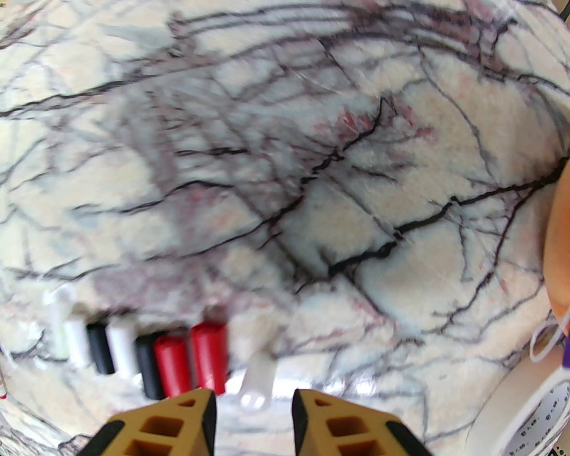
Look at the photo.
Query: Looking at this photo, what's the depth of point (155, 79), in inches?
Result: ~6 in
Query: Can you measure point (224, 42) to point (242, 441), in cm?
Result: ~24 cm
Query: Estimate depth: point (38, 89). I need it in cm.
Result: ~16 cm
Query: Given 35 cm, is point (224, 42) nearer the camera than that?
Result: Yes
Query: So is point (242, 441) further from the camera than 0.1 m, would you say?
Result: Yes
